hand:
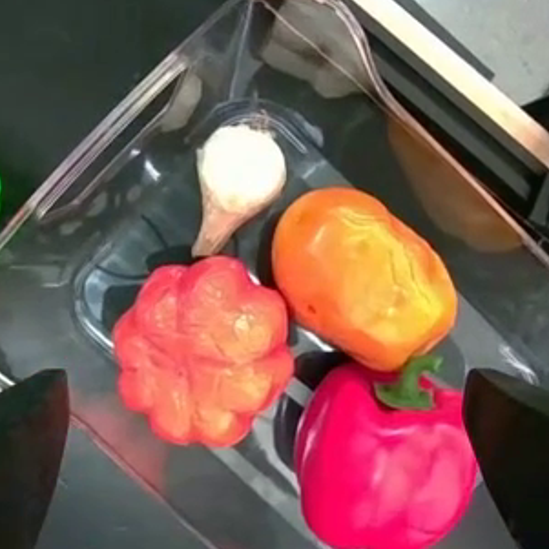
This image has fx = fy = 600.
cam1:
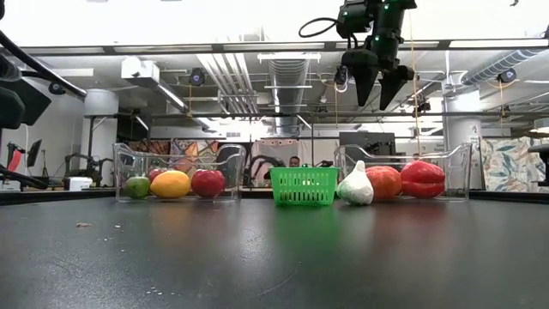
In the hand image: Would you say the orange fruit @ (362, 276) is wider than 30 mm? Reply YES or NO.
YES
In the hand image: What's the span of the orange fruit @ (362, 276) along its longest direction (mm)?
Looks like 86 mm.
